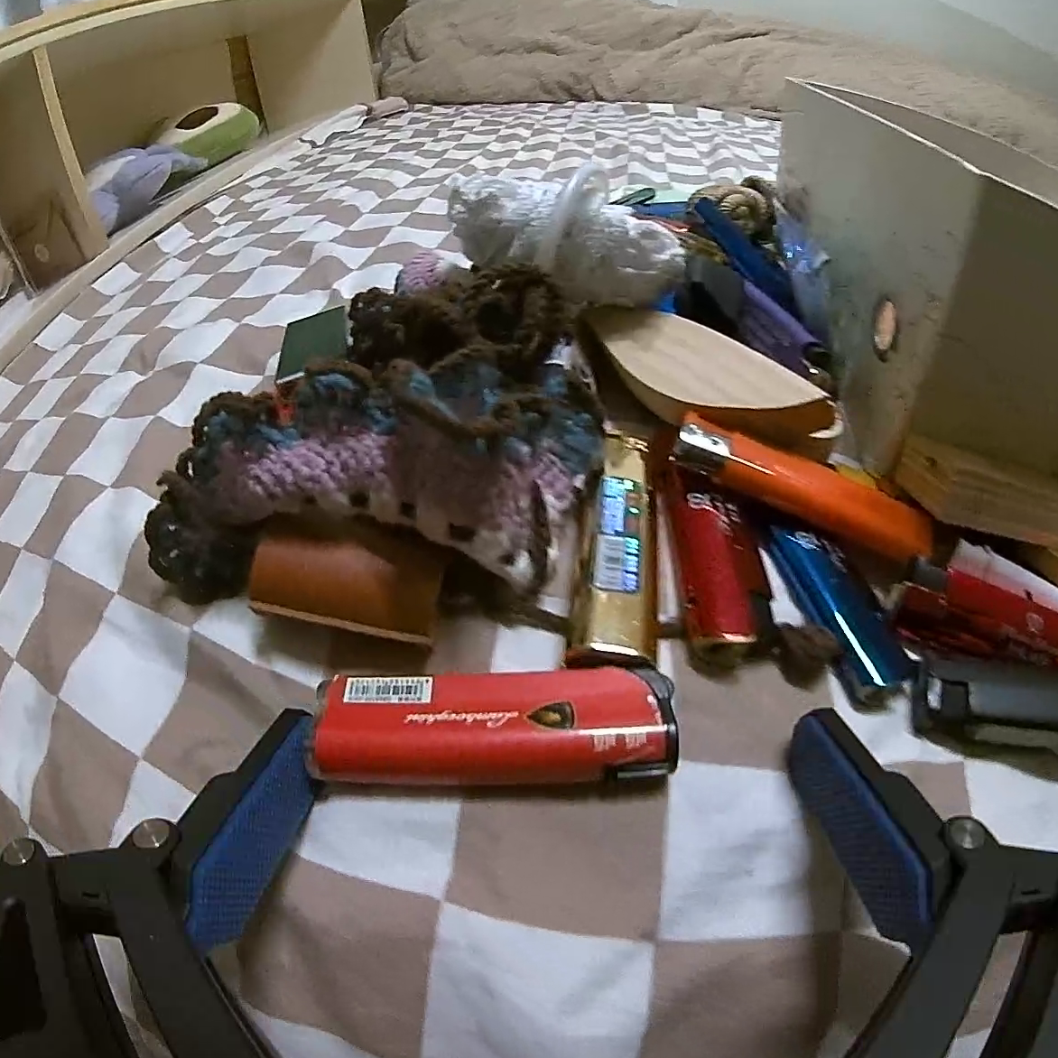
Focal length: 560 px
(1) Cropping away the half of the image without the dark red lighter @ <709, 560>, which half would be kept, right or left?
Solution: right
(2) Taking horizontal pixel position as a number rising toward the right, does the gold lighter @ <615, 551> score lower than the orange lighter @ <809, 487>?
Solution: yes
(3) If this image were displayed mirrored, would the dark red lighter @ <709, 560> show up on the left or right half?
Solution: left
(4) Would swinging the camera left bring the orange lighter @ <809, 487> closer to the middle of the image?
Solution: no
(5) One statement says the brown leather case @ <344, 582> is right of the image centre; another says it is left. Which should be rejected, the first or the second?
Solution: the first
